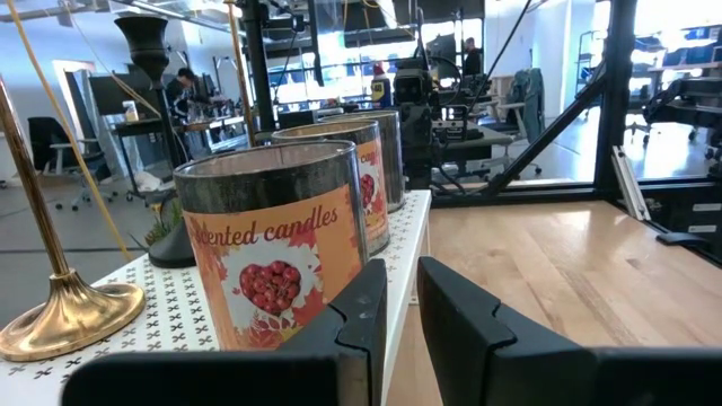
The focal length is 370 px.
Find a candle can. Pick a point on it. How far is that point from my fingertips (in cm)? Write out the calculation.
Where the fingertips would meet: at (397, 270), depth: about 11.0 cm
Candle can: at (269, 196), depth: about 11.9 cm
Ahead = object depth - fingertip depth = 11.9 - 11.0 = 0.9 cm
Right of the fingertips: about -4.1 cm
Down from the fingertips: about -2.2 cm
Distance = sqrt(ahead^2 + right^2 + down^2) = sqrt(0.9^2 + (-4.1)^2 + (-2.2)^2) = 4.7 cm
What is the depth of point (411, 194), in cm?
38.8
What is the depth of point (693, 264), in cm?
45.7
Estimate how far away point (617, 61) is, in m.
0.649
